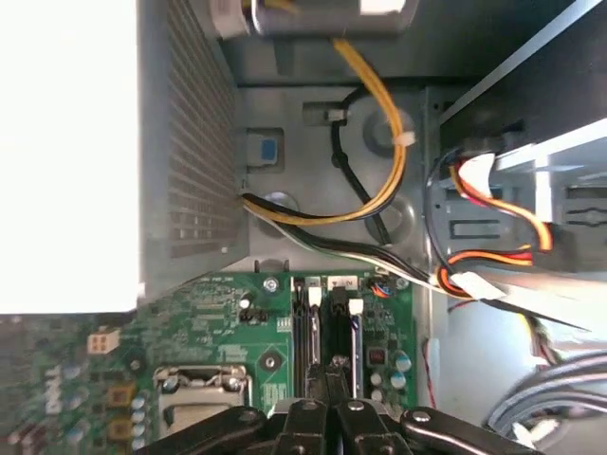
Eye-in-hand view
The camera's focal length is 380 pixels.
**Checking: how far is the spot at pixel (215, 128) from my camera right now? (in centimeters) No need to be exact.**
Approximately 14 cm

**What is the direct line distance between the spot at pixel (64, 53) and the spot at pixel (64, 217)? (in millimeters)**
Approximately 30 mm

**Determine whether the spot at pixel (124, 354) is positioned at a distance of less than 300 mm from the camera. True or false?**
True

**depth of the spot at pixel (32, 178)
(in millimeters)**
Approximately 68 mm

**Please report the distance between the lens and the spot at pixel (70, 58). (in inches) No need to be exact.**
Approximately 3 in

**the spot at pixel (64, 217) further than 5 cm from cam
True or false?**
True

